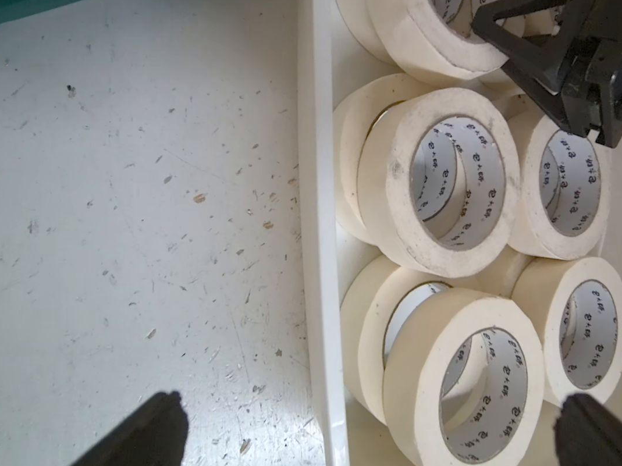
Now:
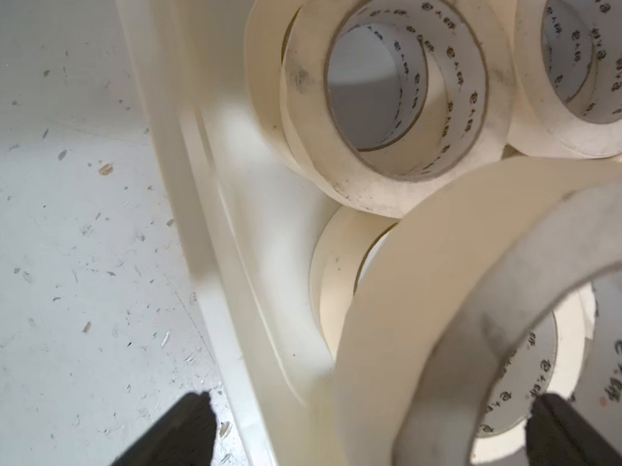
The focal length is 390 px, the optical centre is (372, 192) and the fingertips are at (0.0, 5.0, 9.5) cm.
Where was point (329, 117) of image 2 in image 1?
[409, 198]
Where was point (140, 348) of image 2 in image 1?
[191, 359]
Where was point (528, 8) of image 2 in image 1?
[533, 145]
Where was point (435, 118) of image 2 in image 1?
[457, 202]
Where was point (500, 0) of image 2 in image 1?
[514, 133]
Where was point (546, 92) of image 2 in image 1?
[539, 207]
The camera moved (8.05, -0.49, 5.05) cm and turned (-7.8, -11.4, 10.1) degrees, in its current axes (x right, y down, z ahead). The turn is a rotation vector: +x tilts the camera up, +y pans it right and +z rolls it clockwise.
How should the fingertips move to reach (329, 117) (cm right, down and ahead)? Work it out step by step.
In image 1: (409, 198)
Lens distortion: small
Corrected for the turn = (409, 198) rotated by (7.8, 11.4, -10.1) degrees = (486, 130)
Parallax in x = 486 − 329 = 157 px
Pixels from centre = 486 − 372 = 114 px
Depth = (focal length × move right − pixels from centre × move ahead) ÷ parallax = (390 × 8.05 − 114 × 5.05) ÷ 157 = (3139.5 − 575.7) ÷ 157 = 2563.8 ÷ 157 = 16.3 cm
Right of the camera ≈ -1.8 cm
Down from the camera ≈ -2.9 cm
From the fingertips = (right, down, depth) − fingertips = (-1.8, -2.9, 16.3) − (0.0, 5.0, 9.5) = (-1.8, -7.9, 6.8) cm
Would the fingertips close on that exact spot? no
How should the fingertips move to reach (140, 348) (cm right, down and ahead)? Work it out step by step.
In image 1: (191, 359)
Lens distortion: small
Corrected for the turn = (191, 359) rotated by (7.8, 11.4, -10.1) degrees = (308, 311)
Parallax in x = 308 − 140 = 168 px
Pixels from centre = 308 − 372 = -64 px
Depth = (focal length × move right − pixels from centre × move ahead) ÷ parallax = (390 × 8.05 − (-64) × 5.05) ÷ 168 = (3139.5 − (-323.2)) ÷ 168 = 3462.7 ÷ 168 = 20.6 cm
Right of the camera ≈ -12.3 cm
Down from the camera ≈ 7.7 cm
From the fingertips = (right, down, depth) − fingertips = (-12.3, 7.7, 20.6) − (0.0, 5.0, 9.5) = (-12.3, 2.7, 11.1) cm
Would the fingertips close on that exact spot? no
